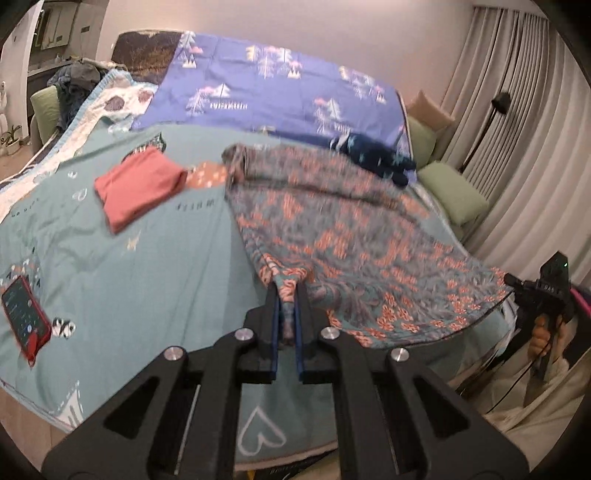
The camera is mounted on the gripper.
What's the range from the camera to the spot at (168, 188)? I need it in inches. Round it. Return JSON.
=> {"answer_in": 15}
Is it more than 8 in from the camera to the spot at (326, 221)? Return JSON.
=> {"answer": true}
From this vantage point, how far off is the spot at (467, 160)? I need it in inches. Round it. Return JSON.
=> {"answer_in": 46}
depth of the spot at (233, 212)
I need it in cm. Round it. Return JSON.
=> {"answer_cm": 33}
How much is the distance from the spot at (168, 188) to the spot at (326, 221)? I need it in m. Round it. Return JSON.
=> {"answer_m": 0.29}
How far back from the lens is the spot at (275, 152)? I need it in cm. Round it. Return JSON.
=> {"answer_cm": 48}
